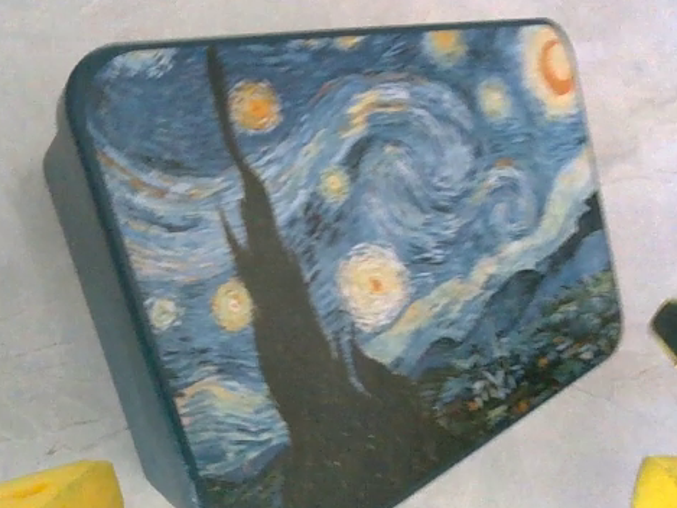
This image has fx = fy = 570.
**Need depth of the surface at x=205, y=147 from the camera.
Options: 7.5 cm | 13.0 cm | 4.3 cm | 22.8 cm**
13.0 cm

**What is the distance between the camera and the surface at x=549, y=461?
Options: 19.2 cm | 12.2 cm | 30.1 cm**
30.1 cm

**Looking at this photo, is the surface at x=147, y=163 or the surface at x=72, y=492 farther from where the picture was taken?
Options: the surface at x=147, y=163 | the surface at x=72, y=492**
the surface at x=147, y=163

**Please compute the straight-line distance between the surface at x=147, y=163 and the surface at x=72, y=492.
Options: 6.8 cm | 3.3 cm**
6.8 cm

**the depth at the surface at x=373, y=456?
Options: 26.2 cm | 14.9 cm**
14.9 cm

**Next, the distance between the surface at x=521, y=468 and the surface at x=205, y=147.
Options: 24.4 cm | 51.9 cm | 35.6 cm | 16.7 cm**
24.4 cm

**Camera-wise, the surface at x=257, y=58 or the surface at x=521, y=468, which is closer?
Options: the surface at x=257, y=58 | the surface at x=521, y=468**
the surface at x=257, y=58

